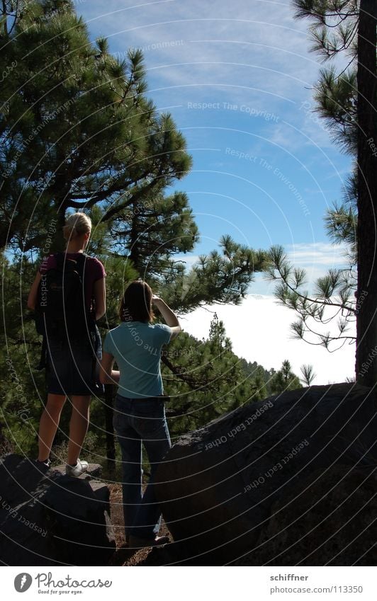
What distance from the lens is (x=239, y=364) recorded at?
37.8ft

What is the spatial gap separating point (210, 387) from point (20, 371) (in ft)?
12.4

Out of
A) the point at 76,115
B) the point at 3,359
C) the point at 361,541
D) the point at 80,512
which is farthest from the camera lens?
the point at 3,359

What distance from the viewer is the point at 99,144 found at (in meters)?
8.13

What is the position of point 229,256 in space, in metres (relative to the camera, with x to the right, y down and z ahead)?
(0.82, -0.87, 10.70)

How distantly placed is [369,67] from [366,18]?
1.71ft

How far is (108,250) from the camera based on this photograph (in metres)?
8.62

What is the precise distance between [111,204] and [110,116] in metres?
1.36

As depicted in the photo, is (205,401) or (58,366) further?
(205,401)

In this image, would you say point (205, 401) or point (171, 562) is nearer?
point (171, 562)

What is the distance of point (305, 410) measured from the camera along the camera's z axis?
380 cm

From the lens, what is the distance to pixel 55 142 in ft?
24.3

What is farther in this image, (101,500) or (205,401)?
(205,401)

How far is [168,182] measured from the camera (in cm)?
1014

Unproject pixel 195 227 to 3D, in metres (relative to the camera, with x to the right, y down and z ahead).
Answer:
(0.14, -1.42, 10.47)

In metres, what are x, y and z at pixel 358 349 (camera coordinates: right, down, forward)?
(1.96, 0.56, 6.20)

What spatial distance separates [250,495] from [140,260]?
7.27 m

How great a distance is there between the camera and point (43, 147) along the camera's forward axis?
779 centimetres

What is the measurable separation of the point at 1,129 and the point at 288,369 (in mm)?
6205

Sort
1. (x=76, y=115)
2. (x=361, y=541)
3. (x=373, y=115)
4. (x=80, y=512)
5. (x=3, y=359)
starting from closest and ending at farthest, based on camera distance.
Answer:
(x=361, y=541)
(x=80, y=512)
(x=373, y=115)
(x=76, y=115)
(x=3, y=359)

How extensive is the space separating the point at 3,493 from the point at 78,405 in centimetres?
77

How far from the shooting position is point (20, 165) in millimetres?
7512

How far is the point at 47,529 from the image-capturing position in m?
3.41
